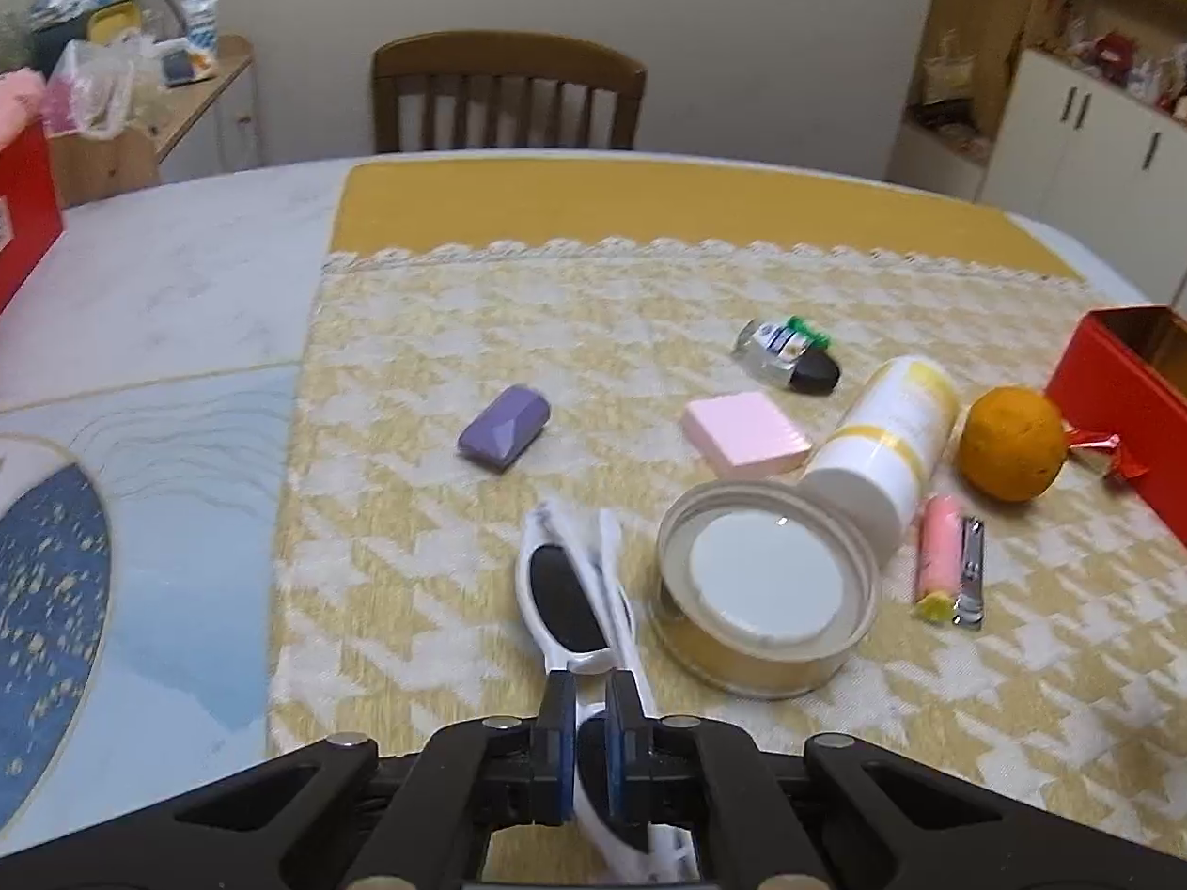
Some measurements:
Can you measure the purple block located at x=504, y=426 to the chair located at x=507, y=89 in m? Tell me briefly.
About 1.00 m apart.
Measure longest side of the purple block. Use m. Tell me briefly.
I'd guess 0.04 m.
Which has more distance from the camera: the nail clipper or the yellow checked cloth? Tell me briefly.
The yellow checked cloth is further.
